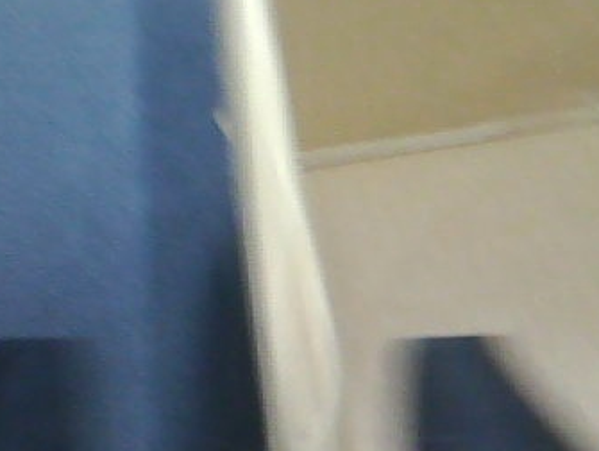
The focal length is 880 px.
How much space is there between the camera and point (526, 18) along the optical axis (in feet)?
1.01

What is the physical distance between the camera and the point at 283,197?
0.12 m

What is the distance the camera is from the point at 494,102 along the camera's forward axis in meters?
0.34

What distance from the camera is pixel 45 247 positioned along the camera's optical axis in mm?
334

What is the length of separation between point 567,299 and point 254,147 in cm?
22.4

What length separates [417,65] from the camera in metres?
0.31

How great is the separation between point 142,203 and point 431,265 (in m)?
0.11

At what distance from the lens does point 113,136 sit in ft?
1.17

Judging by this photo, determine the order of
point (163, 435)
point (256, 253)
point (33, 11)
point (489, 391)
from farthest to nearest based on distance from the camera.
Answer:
point (33, 11) > point (163, 435) > point (256, 253) > point (489, 391)

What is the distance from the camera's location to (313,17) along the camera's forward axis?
0.919ft

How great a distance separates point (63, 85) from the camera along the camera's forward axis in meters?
0.37

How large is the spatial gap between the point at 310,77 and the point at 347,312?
82 mm

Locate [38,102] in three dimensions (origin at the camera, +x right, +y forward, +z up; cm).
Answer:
(-10.9, 36.1, 5.1)

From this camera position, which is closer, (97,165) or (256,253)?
(256,253)

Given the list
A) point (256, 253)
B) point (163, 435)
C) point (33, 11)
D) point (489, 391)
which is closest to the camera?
point (489, 391)

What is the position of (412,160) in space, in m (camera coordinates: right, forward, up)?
(0.043, 0.346, 0.025)

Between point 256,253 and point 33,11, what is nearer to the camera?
point 256,253

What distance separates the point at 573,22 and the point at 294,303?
0.23 m

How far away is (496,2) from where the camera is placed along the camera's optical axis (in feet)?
0.97

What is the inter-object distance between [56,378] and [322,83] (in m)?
0.22

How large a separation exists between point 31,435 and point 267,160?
45 millimetres

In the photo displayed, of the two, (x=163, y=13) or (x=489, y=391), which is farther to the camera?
(x=163, y=13)

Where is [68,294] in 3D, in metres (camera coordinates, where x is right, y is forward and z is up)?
(-0.086, 0.327, -0.026)
